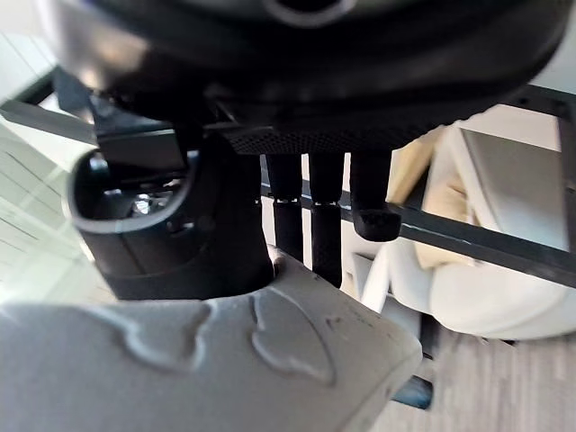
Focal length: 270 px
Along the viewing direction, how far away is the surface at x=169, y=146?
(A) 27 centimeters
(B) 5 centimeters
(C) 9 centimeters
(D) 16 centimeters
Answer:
B
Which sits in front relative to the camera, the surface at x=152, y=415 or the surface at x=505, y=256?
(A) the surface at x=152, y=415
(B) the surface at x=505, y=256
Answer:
A
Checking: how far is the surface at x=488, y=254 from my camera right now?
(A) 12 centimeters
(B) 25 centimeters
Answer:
B
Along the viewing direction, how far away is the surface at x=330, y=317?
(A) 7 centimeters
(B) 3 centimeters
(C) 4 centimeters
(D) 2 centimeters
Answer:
A
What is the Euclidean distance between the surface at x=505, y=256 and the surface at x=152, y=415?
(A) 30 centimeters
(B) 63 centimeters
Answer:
A
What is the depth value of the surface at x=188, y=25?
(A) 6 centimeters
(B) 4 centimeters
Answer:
B
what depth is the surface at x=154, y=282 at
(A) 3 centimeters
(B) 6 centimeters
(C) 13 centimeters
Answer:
B
